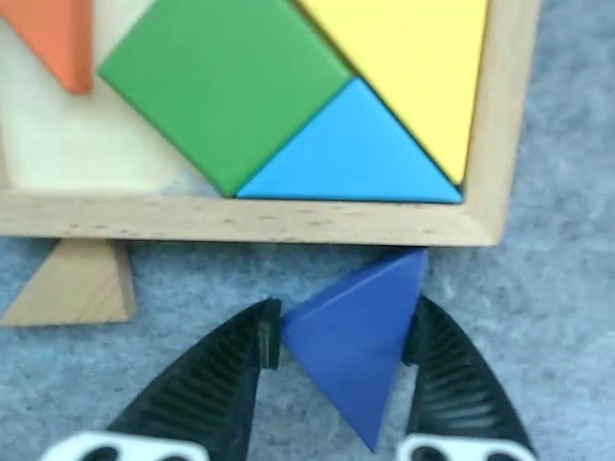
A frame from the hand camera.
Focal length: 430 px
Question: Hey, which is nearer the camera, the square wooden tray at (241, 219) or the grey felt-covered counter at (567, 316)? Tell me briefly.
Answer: Looks like the square wooden tray.

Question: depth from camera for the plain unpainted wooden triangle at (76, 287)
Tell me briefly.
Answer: Somewhere near 10.1 centimeters.

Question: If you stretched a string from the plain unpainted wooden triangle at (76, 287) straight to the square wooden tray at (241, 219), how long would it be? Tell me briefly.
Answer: Just about 4.5 centimeters.

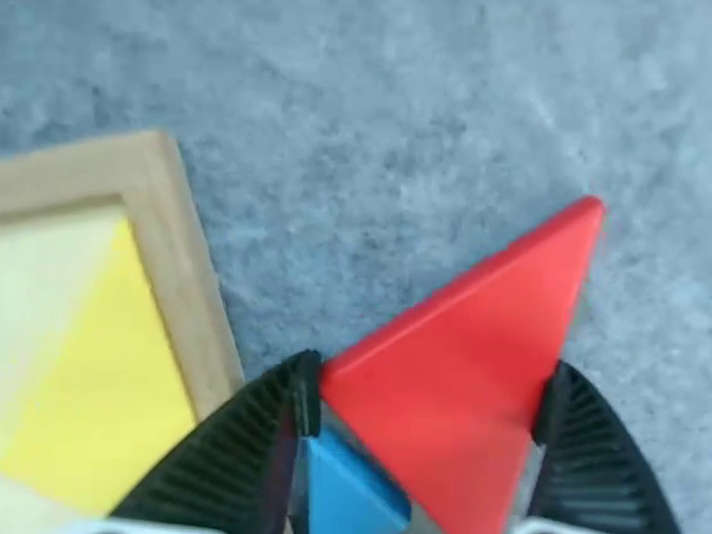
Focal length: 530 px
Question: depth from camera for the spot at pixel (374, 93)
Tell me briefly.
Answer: Somewhere near 9.9 centimeters.

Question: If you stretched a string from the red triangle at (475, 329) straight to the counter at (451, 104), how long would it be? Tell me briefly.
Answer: Just about 4.3 centimeters.

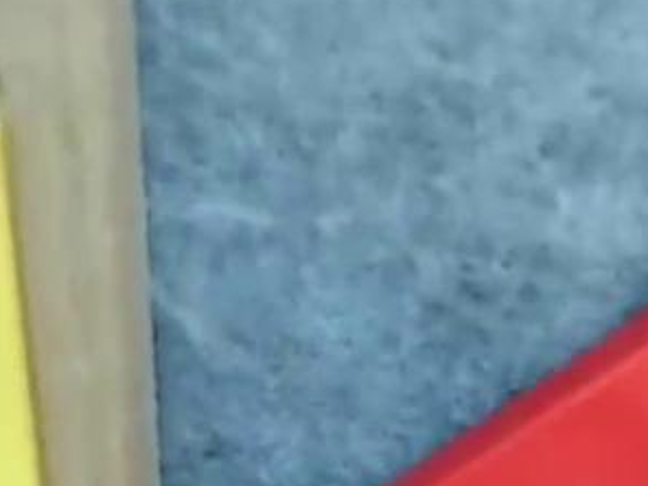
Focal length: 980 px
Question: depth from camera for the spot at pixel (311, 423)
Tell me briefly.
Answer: Somewhere near 11.0 centimeters.

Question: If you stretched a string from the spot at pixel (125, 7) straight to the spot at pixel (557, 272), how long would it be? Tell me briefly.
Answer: Just about 4.8 centimeters.

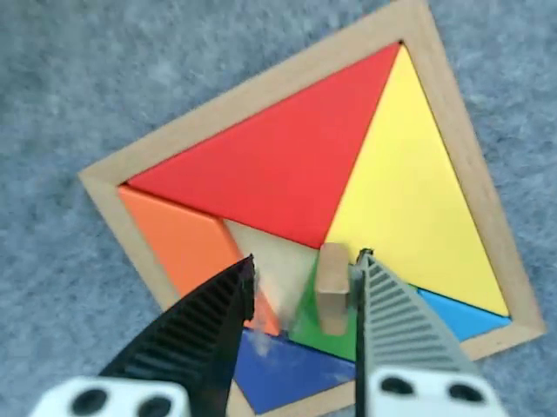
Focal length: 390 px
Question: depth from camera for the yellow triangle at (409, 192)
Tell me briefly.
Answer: Somewhere near 12.7 centimeters.

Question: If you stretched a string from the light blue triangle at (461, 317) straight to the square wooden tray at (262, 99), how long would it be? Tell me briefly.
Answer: Just about 10.0 centimeters.

